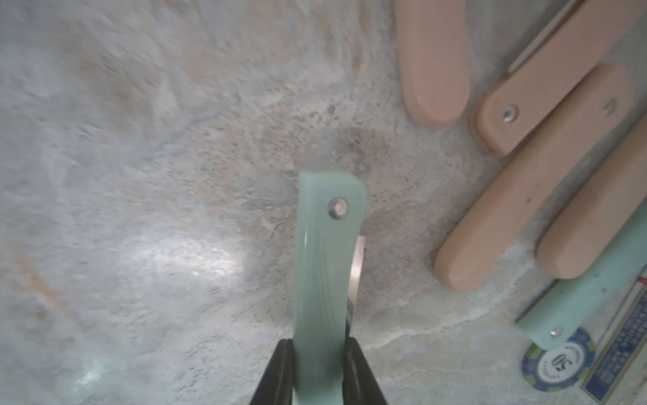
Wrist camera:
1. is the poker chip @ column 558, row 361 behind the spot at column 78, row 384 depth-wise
Yes
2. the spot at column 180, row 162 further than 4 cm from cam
Yes
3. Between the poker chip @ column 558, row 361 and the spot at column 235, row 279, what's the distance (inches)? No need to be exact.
7 in
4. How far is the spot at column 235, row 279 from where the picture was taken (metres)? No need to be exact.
0.11 m
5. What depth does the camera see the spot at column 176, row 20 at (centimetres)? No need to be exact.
8 cm
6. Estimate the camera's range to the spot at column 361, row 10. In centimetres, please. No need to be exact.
9 cm
